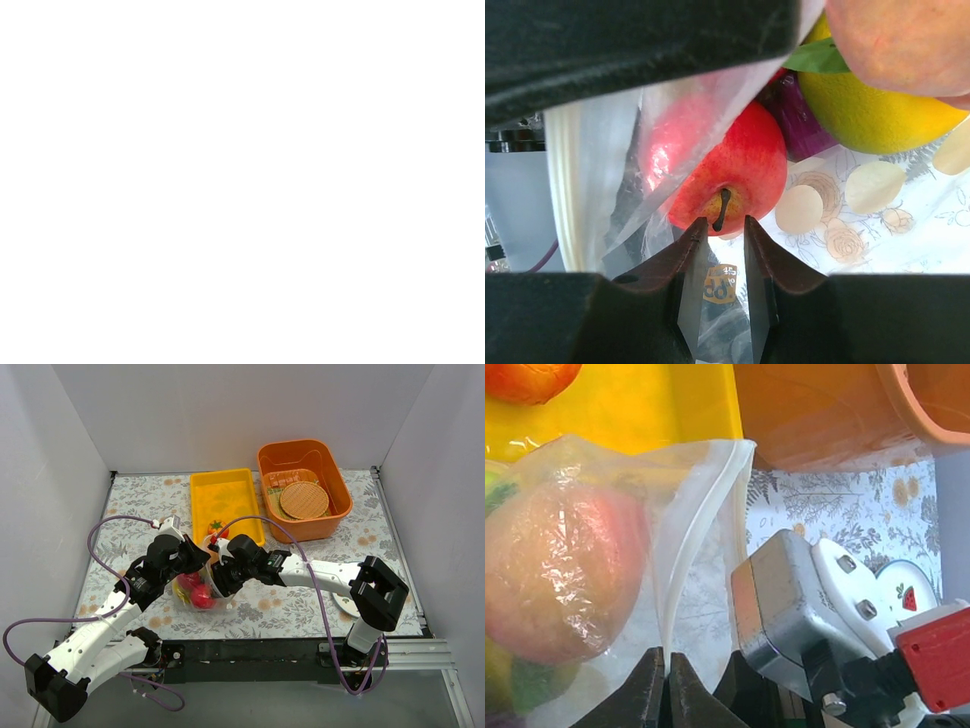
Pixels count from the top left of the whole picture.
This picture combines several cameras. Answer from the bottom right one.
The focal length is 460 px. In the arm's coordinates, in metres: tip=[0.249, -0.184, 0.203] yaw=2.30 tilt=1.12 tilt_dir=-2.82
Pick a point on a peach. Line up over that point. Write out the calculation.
Peach: pixel (557, 567)
Going straight down, the gripper lands at: (666, 661)
Error right in the image ≈ -0.020 m
Error up in the image ≈ 0.034 m
Image right, in the arm's axes = (cos(yaw), sin(yaw)) = (cos(2.30), sin(2.30)) = (-0.666, 0.746)
Image up, in the arm's axes = (-sin(yaw), cos(yaw)) = (-0.746, -0.666)
Move = error right * image right + error up * image up = -0.020 * (-0.666, 0.746) + 0.034 * (-0.746, -0.666) = (-0.012, -0.038) m
New position = tip + move = (0.249, -0.184) + (-0.012, -0.038) = (0.237, -0.222) m
Distance to move = sqrt((-0.012)^2 + (-0.038)^2) = 0.040 m
Lined up before moving (within 0.02 m)? 0.040 >= 0.02, so no
